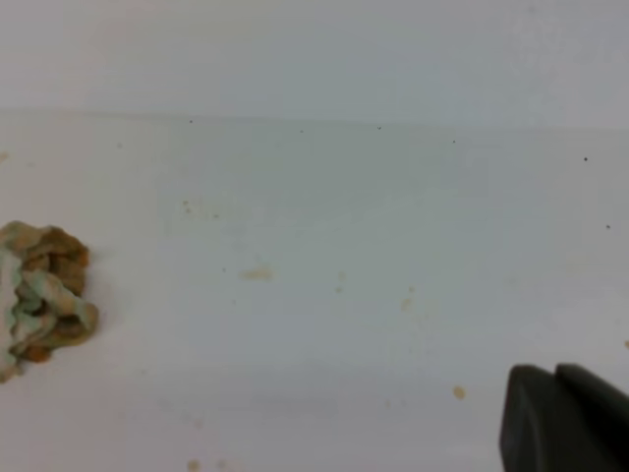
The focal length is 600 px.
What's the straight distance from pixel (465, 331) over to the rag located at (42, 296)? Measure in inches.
about 10.3 inches
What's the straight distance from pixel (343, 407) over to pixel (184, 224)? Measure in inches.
about 7.9 inches
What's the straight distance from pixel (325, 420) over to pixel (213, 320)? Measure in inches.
about 4.0 inches
